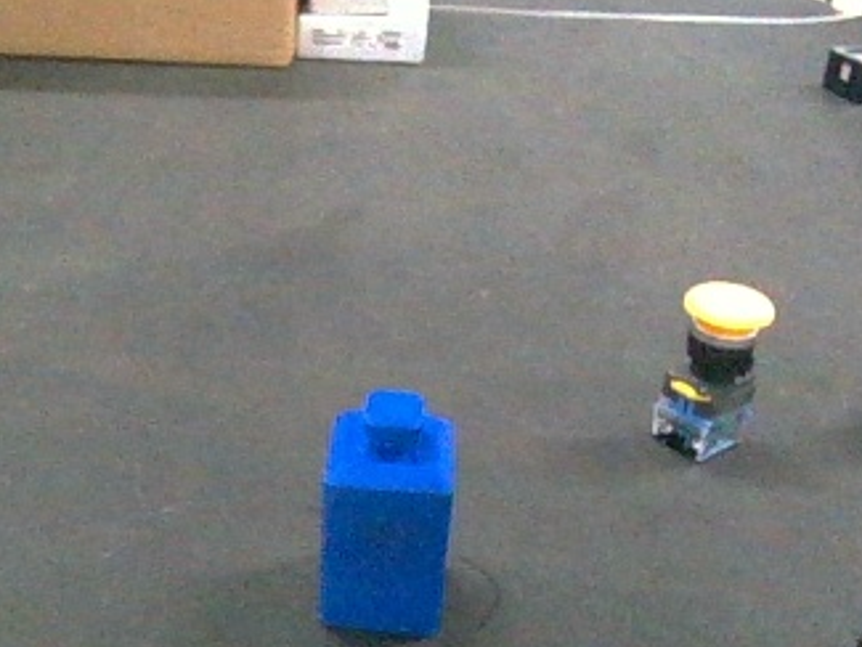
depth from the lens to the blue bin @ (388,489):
372 mm.
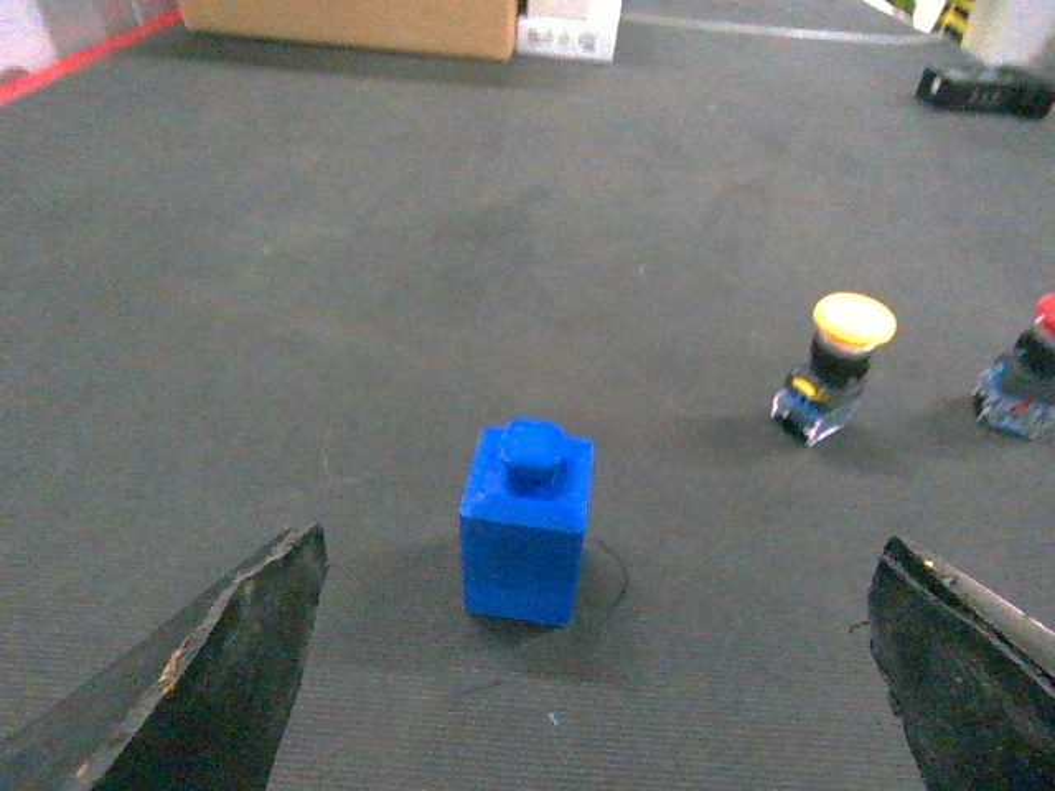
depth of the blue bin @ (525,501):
240 mm.
